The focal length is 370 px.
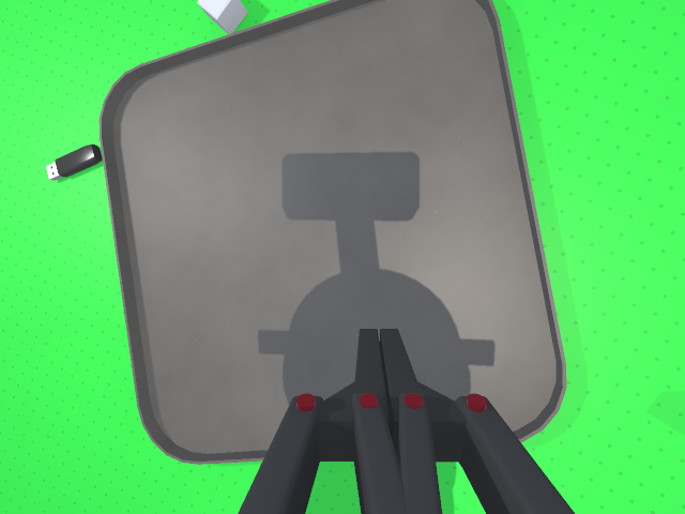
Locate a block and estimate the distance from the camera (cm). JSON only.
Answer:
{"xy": [224, 13], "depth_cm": 25.6}

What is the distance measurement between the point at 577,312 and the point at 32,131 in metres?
0.439

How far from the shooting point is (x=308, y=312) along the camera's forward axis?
25.6 cm

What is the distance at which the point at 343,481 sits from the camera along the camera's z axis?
0.253 m

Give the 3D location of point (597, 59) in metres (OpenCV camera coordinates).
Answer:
(0.153, -0.118, 0.221)

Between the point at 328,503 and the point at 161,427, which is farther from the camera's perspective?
the point at 161,427

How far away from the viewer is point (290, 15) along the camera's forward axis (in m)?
0.249

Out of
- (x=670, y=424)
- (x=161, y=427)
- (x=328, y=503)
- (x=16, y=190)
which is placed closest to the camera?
(x=670, y=424)

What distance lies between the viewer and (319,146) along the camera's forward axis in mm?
256

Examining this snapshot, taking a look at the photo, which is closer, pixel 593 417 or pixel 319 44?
pixel 593 417

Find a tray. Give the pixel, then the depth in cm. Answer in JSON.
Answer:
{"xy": [326, 221], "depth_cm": 25.4}

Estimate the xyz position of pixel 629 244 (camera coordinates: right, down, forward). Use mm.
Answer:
(169, -7, 216)

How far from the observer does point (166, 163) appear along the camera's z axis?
0.282m

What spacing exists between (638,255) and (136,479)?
385 millimetres

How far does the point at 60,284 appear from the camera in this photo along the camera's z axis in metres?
0.307

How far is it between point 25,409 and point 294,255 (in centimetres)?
27.6

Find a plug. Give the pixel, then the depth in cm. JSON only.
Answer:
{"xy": [74, 162], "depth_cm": 29.4}

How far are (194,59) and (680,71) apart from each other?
12.39 inches

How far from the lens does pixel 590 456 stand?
220mm

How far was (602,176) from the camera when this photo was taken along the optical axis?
220 millimetres
